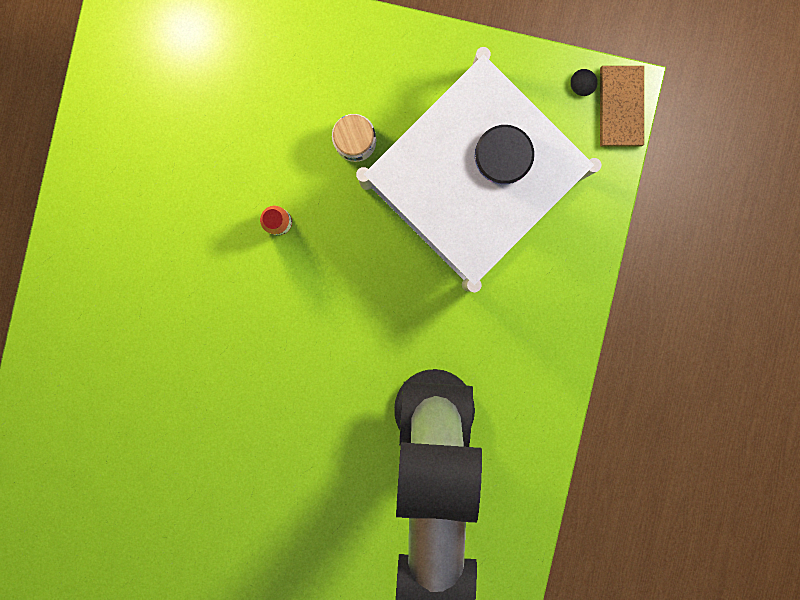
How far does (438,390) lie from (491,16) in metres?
1.161

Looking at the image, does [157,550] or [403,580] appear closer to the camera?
[403,580]

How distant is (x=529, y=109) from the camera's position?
2.550m

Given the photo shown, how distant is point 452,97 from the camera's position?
8.366ft

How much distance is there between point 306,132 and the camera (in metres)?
2.783

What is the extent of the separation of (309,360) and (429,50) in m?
0.528

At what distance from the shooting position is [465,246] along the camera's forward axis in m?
2.552

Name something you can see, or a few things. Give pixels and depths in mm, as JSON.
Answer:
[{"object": "can", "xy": [504, 154], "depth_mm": 2516}, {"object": "box", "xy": [622, 106], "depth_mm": 2747}]

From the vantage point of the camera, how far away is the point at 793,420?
3541 millimetres

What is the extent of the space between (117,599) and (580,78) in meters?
1.102

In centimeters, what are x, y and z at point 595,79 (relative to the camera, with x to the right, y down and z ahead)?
(30.6, -34.5, 274.7)

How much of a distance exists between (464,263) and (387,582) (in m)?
0.568

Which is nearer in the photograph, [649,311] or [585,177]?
[585,177]

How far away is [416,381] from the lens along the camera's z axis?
9.028 ft

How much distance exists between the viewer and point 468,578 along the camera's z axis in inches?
91.25

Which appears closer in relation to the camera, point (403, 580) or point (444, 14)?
point (403, 580)

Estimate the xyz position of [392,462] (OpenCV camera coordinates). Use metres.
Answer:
(-0.012, 0.258, 2.788)

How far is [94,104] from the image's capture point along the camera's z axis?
109.54 inches
